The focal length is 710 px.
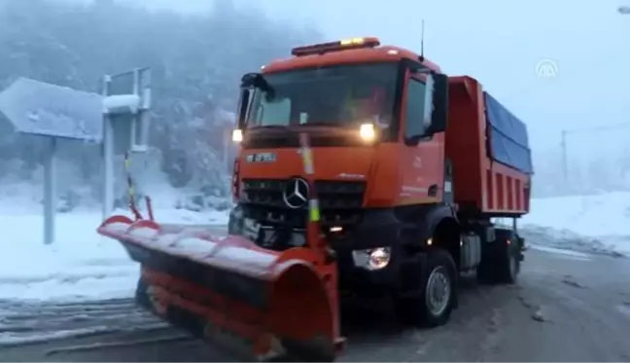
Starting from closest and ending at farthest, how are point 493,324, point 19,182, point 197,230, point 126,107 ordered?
point 197,230 → point 493,324 → point 126,107 → point 19,182

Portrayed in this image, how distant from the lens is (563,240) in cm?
2669

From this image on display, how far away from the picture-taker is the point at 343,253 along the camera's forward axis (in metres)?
7.05

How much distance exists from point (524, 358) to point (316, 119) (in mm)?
3205

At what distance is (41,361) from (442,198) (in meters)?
4.72

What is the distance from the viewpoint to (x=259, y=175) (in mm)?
7688

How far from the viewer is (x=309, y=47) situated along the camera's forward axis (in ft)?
28.2

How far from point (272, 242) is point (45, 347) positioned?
2398 mm

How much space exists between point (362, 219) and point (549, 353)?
90.5 inches

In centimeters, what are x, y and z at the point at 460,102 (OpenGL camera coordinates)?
(196, 106, -954)

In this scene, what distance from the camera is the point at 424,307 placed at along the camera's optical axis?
7781 millimetres

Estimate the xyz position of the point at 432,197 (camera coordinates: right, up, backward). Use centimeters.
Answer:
(134, -18, -808)

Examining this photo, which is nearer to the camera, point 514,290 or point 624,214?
point 514,290

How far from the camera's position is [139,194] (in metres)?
48.7

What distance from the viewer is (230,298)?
555 centimetres

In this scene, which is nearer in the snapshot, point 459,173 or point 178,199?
point 459,173

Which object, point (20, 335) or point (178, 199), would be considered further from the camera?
point (178, 199)

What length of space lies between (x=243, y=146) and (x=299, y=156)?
1.11 m

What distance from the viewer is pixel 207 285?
5863mm

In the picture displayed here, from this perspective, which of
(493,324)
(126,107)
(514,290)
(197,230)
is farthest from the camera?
(126,107)

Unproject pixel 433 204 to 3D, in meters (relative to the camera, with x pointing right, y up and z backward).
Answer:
(1.35, -0.27, -8.09)

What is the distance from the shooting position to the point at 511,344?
290 inches

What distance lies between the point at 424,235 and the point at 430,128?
45.0 inches
